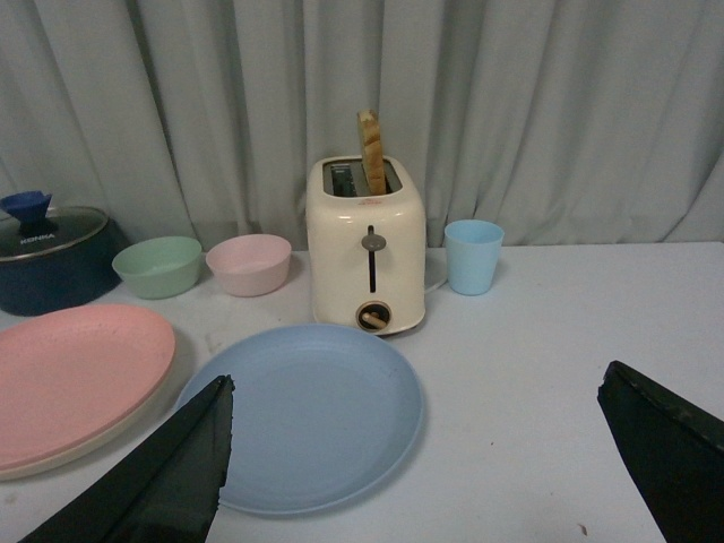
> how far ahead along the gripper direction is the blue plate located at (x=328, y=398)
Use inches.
9.8
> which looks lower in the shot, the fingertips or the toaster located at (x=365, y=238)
the fingertips
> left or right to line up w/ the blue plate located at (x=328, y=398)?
left
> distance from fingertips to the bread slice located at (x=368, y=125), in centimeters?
44.0
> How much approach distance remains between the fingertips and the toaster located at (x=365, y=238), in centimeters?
33.1
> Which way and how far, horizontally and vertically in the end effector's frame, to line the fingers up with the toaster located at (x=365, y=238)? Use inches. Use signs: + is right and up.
(-0.2, -4.8)
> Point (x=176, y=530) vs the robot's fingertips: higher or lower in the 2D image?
lower
